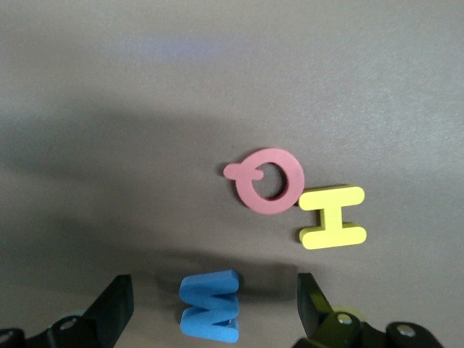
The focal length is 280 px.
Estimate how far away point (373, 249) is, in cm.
14.8
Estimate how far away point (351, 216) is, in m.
0.146
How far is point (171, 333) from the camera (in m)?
0.158
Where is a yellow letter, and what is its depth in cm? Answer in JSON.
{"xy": [328, 199], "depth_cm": 13.7}
